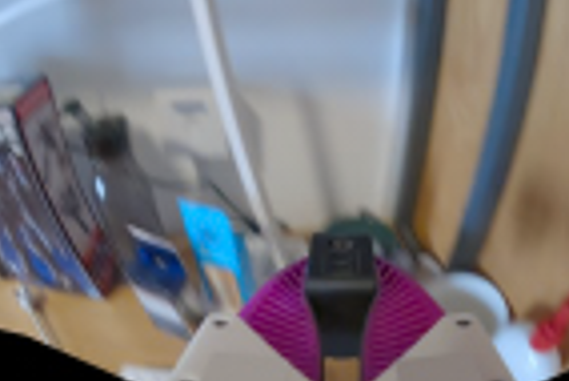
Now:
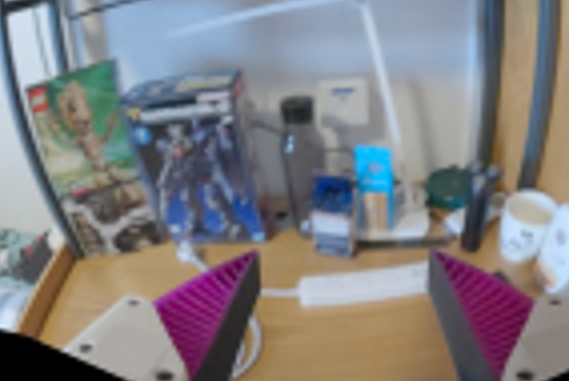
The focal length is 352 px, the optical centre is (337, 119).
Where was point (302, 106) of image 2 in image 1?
[108, 136]
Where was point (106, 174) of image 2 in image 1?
out of view
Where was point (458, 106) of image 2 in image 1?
[373, 131]
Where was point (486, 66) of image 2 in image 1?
[417, 77]
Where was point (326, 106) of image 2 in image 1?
[168, 128]
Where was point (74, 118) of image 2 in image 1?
out of view
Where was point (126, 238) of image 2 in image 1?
out of view
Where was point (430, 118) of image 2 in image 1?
[331, 146]
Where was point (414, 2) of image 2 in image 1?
out of view
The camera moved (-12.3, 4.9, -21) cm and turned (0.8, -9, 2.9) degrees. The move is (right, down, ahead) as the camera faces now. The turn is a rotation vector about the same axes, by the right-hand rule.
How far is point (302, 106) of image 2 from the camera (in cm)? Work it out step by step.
Match in image 1: (108, 136)
Lens distortion: too large to triangulate
Depth: about 53.1 cm
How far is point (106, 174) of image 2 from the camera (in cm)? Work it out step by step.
Match in image 1: out of view, so can't triangulate
Depth: about 52.2 cm
